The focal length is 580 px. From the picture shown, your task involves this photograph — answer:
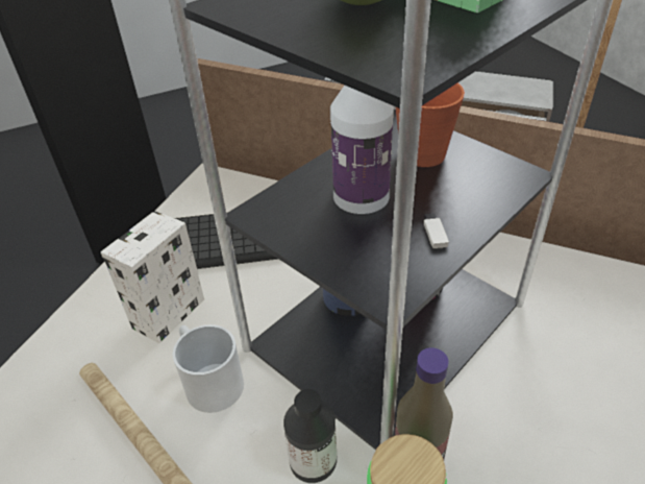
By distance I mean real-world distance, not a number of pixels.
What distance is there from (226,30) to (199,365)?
0.492 meters

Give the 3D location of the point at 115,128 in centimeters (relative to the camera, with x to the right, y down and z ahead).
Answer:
(-76.7, -42.0, 221.8)

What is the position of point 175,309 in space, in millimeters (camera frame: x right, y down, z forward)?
(-217, 100, 882)

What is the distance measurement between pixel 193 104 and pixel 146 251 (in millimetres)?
272

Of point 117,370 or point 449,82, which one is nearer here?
point 449,82

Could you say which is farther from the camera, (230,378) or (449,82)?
(230,378)

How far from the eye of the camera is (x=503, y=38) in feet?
1.529

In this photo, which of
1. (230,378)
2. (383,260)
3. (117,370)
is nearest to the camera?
(383,260)

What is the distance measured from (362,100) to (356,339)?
38.7 cm

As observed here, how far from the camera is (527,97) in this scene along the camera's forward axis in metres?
1.834

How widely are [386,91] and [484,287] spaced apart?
58.8cm

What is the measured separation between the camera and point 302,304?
0.912 m

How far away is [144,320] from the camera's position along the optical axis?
2.808 ft

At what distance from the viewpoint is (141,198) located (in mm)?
2463

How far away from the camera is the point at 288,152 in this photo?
117.7cm

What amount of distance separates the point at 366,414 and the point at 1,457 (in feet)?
1.507

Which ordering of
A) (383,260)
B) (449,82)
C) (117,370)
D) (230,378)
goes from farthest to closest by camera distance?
(117,370), (230,378), (383,260), (449,82)

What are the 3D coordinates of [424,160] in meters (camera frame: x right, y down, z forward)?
(0.132, -0.106, 0.745)

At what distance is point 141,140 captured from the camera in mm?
2372

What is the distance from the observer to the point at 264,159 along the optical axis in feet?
3.984

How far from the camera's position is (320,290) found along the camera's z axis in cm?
93.2

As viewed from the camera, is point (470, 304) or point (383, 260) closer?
point (383, 260)

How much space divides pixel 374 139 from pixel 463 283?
396mm
